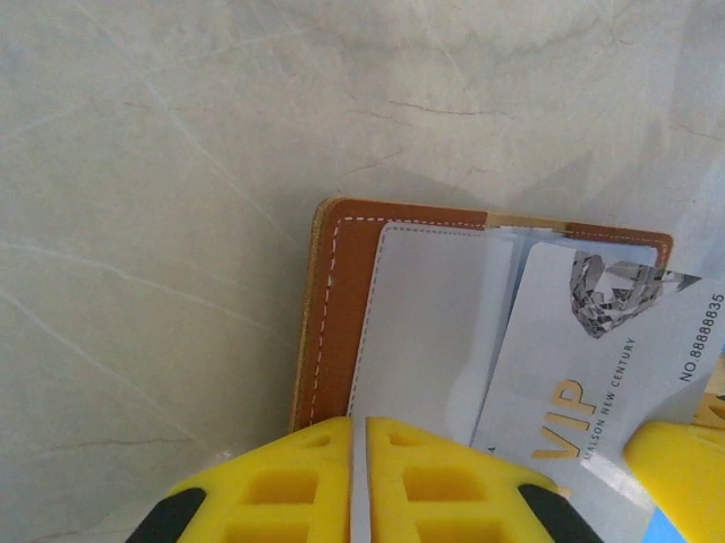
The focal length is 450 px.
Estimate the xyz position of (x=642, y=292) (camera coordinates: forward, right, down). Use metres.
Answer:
(0.116, 0.076, 0.005)

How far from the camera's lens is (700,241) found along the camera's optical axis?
23.9cm

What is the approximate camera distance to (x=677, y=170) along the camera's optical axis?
0.201 m

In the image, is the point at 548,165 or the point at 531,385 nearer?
the point at 531,385

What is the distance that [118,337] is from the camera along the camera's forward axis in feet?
0.250

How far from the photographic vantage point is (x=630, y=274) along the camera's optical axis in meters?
0.117

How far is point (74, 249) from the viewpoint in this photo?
7.0 cm

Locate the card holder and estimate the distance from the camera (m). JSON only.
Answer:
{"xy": [340, 283], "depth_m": 0.083}

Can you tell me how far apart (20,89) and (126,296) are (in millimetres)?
34

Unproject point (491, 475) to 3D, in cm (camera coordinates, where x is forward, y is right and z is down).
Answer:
(6.6, 2.0, 3.0)

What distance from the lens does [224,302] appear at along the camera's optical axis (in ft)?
0.283

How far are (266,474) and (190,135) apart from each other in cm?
5.8

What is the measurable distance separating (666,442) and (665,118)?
0.136 metres

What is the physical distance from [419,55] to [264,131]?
0.043 meters

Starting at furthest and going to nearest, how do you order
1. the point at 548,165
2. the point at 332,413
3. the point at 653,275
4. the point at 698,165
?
the point at 698,165 → the point at 548,165 → the point at 653,275 → the point at 332,413

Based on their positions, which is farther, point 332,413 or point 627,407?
point 627,407

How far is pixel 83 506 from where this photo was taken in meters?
0.079

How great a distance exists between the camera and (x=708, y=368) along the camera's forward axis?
11.5 cm

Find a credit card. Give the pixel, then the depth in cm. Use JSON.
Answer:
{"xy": [578, 375], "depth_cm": 12.0}
